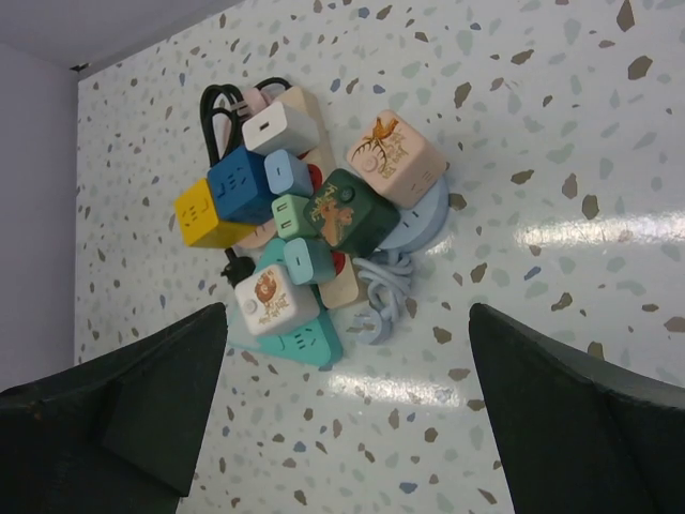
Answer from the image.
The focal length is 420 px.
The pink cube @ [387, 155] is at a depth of three hundred thirty-nine millimetres.
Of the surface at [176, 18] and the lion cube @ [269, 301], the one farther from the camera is the surface at [176, 18].
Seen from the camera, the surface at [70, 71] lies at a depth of seven hundred ninety-nine millimetres.
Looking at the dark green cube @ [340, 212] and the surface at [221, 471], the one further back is the surface at [221, 471].
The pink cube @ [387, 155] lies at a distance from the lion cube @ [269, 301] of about one hundred seventy-three millimetres.
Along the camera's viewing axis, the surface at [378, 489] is four hundred thirty-three millimetres out.
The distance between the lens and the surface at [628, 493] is sixty-nine millimetres.
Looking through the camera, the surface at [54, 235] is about seven hundred sixty-eight millimetres away.
